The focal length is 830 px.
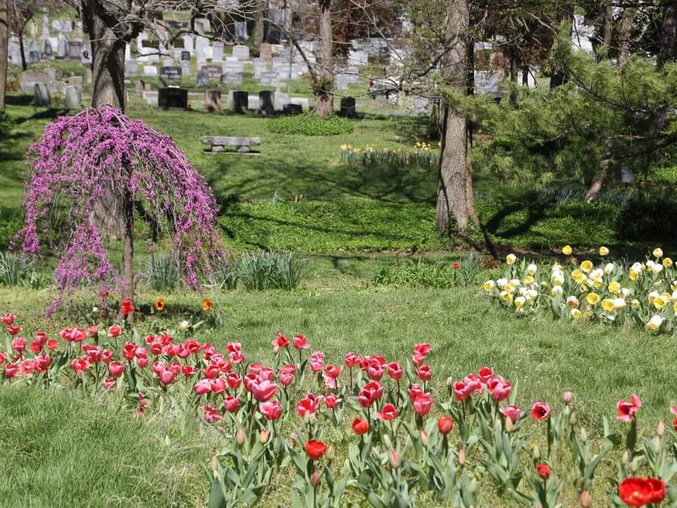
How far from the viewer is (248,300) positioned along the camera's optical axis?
9.21m

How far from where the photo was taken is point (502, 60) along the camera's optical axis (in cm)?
3362

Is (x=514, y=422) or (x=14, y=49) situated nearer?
(x=514, y=422)

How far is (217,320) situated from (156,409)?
2930 millimetres

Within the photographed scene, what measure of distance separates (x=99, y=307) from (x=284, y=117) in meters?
19.0

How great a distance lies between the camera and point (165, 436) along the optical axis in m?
4.50

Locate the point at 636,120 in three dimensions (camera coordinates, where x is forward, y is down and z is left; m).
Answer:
(9.45, -1.52, -3.38)

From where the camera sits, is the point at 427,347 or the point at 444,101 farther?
the point at 444,101

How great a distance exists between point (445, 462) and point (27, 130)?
64.2ft

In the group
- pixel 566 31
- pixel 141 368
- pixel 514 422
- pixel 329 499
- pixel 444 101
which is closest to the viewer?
pixel 329 499

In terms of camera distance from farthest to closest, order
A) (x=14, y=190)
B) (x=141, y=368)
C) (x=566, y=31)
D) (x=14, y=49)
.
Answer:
1. (x=14, y=49)
2. (x=14, y=190)
3. (x=566, y=31)
4. (x=141, y=368)

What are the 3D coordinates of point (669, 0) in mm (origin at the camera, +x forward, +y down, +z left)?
(10170, -3092, -4040)

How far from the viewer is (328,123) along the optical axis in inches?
1028

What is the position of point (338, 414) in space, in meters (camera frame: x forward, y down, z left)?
(4.68, 0.90, 0.00)

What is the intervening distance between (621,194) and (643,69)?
8.27 metres

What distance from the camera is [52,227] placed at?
539 inches

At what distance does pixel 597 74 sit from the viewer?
8909 mm

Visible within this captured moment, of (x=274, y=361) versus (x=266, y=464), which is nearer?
(x=266, y=464)

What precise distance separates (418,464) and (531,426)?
102cm

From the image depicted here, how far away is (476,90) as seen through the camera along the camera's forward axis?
1345 centimetres

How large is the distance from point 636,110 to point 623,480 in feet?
20.8

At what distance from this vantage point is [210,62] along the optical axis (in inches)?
1827

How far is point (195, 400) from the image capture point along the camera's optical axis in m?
4.80
